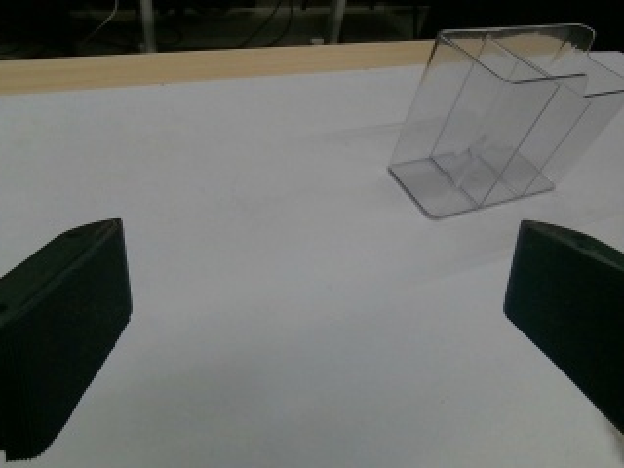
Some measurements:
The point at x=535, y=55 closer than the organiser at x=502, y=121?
No.
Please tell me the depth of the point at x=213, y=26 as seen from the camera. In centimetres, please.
Around 185 centimetres.
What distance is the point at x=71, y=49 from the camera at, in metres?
Around 1.37 metres.
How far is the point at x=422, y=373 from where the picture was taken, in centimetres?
Around 21 centimetres.
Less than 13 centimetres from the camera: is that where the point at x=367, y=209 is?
No.
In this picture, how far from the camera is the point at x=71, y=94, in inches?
Around 13 inches.
